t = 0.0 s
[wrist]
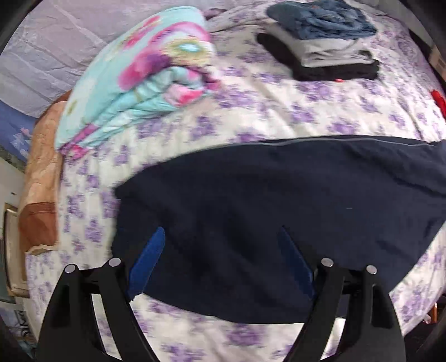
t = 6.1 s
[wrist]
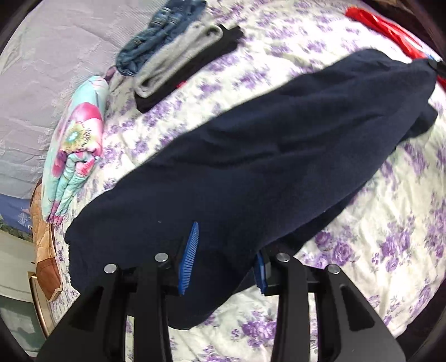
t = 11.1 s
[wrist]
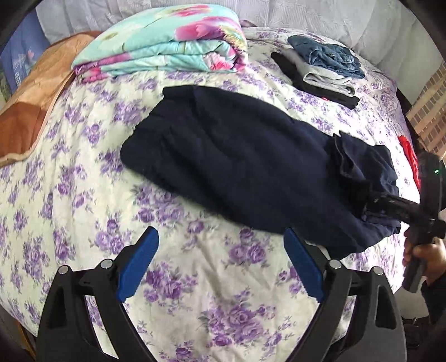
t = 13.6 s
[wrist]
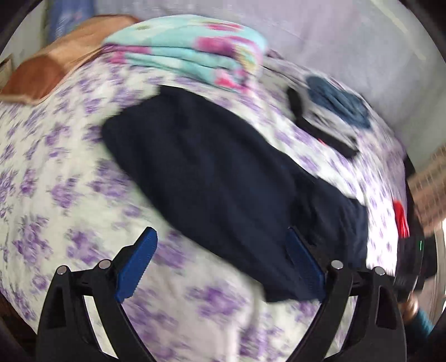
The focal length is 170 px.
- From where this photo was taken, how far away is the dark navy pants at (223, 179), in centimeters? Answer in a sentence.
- I'd say 20.9 cm.
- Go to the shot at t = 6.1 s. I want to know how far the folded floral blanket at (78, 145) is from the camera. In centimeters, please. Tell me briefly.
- Maybe 28.6 cm.
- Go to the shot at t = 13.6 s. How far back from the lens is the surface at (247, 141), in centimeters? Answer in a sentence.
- I'd estimate 25.7 cm.
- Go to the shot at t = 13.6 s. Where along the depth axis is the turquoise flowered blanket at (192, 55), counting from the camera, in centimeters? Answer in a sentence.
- I'd estimate 31.1 cm.
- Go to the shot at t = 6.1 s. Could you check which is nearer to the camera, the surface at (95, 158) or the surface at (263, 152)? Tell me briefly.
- The surface at (263, 152), I think.
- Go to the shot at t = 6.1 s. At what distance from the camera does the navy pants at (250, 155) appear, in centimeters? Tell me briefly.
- Maybe 17.7 cm.
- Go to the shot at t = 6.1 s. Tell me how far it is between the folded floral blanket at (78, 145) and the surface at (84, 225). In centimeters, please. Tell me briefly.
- Estimated: 18.8 cm.
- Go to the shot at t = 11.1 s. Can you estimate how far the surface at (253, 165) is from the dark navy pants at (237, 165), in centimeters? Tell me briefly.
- Just about 2.1 cm.
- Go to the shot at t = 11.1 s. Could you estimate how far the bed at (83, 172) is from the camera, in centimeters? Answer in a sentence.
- That's 17.8 cm.
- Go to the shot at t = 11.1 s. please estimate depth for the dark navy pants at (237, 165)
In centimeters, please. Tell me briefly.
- 20.2 cm, roughly.
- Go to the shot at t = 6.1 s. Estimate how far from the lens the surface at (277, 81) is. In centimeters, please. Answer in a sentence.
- The surface at (277, 81) sits about 20.5 cm away.
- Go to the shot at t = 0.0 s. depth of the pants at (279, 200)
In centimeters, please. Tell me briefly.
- About 17.4 cm.
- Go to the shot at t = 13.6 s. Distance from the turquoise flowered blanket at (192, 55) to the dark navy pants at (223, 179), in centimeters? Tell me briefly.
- ~31.4 cm
